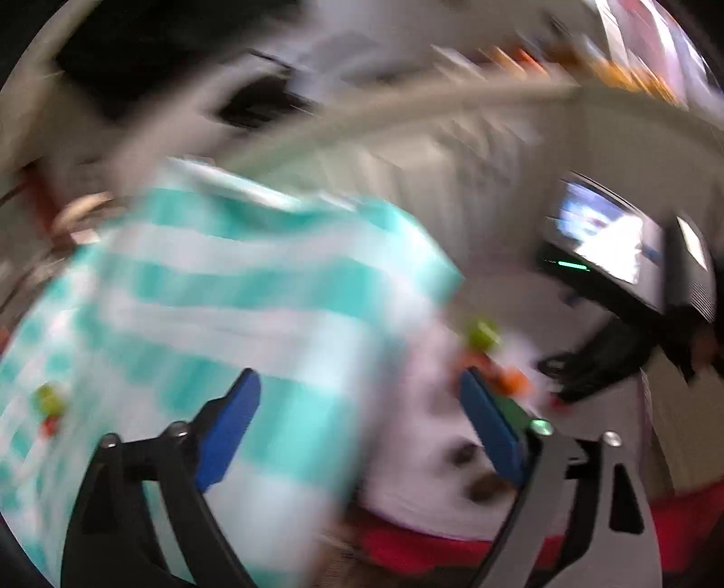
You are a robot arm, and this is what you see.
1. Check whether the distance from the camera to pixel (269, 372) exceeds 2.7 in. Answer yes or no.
yes
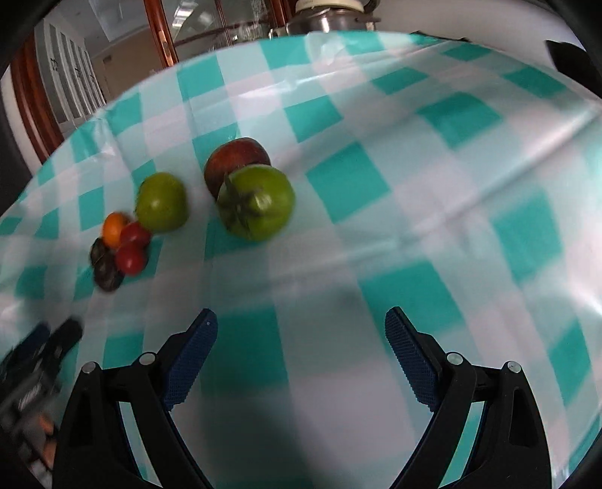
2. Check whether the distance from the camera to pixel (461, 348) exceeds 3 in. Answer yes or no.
yes
